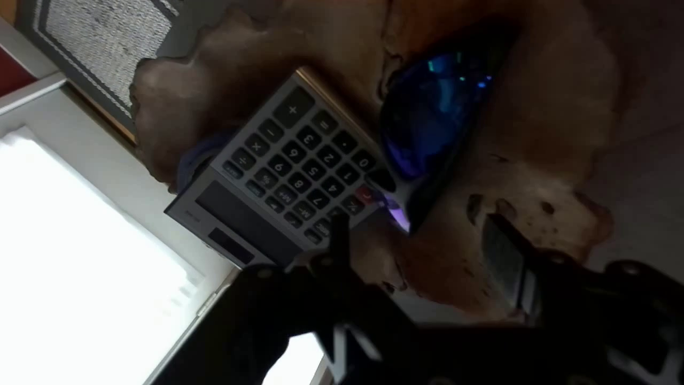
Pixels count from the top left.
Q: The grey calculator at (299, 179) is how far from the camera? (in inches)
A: 10.1 inches.
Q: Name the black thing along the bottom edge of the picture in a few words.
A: The gripper's fingers
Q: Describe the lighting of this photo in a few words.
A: Dim, with an overexposed bright area
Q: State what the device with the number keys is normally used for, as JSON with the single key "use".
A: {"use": "doing arithmetic calculations"}
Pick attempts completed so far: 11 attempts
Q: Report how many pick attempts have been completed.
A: 11 attempts
